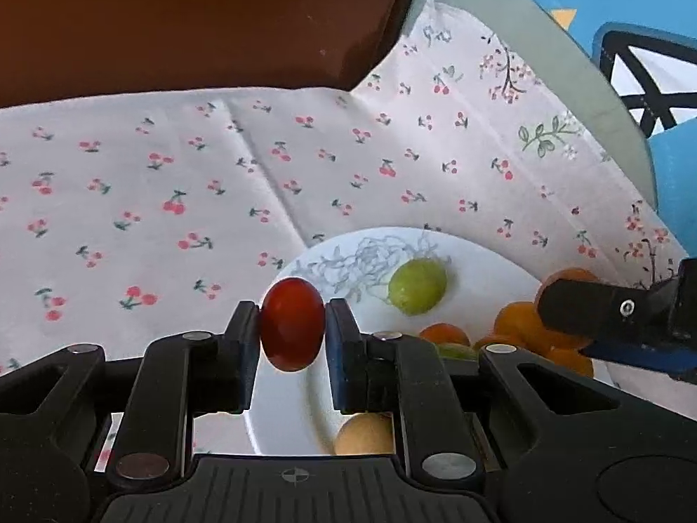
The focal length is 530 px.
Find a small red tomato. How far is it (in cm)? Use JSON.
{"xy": [293, 323], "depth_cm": 13.6}
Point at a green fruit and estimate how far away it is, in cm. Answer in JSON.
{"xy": [417, 286], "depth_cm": 26.1}
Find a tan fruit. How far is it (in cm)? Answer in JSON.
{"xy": [363, 436], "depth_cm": 18.9}
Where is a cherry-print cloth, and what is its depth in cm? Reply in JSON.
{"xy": [51, 208], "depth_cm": 26.7}
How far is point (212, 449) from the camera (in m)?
0.199
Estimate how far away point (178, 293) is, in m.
0.253
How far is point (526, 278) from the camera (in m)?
0.301
